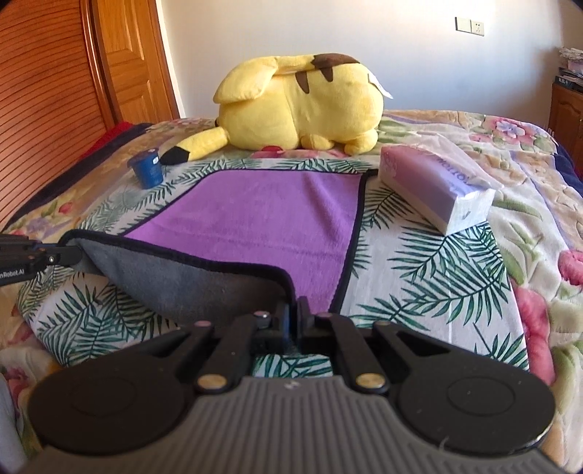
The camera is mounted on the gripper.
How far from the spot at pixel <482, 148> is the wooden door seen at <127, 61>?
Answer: approximately 1.809 metres
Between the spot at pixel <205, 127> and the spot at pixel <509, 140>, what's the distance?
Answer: approximately 0.946 metres
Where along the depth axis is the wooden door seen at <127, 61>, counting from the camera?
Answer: approximately 1.146 metres
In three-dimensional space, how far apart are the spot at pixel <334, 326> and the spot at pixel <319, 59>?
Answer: approximately 0.569 metres
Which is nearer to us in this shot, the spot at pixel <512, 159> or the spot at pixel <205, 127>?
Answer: the spot at pixel <512, 159>
